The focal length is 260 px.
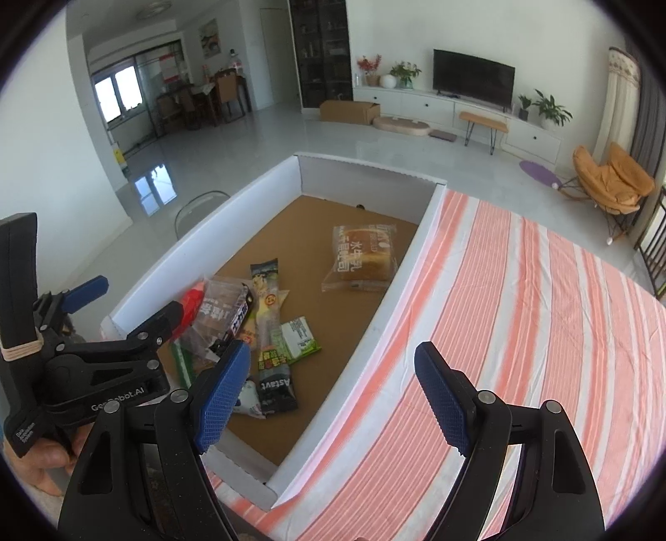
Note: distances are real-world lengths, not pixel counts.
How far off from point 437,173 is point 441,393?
73.85 inches

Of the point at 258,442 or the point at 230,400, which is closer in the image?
the point at 230,400

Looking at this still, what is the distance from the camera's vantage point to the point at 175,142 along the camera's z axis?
3087 millimetres

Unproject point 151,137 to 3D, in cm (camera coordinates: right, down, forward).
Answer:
(-317.2, -244.3, 323.4)

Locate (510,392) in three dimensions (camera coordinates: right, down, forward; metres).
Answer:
(0.224, 0.145, 0.235)

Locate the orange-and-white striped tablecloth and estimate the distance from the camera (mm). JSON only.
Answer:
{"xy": [542, 325], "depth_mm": 284}

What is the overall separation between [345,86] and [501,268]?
301.9 centimetres

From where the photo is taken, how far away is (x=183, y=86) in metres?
3.002

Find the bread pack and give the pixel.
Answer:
(362, 260)

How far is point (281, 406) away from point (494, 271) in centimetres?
37.2

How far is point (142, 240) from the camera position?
5.031 ft

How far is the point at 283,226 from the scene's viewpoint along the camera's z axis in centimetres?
45.9

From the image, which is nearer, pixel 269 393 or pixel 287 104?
pixel 269 393

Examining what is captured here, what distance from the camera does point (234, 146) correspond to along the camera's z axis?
2.415 m

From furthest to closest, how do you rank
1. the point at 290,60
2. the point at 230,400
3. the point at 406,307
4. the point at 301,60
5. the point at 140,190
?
the point at 290,60, the point at 301,60, the point at 140,190, the point at 406,307, the point at 230,400

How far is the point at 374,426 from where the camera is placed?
238mm

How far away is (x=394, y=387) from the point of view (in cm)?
26.6

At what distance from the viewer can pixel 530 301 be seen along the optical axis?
0.314m

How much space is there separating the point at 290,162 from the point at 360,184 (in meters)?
0.141
